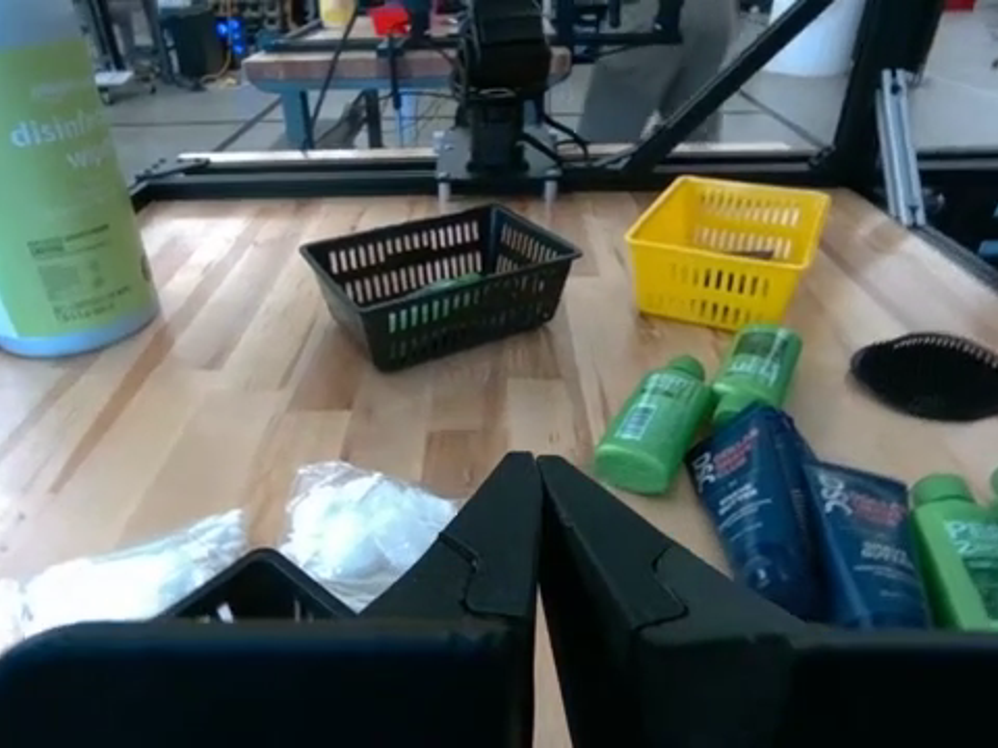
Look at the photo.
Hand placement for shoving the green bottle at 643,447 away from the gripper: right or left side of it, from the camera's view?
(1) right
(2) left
(2) left
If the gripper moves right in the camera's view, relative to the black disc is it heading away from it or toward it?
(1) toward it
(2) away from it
(1) toward it
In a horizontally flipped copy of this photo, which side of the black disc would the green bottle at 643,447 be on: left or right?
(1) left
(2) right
(2) right
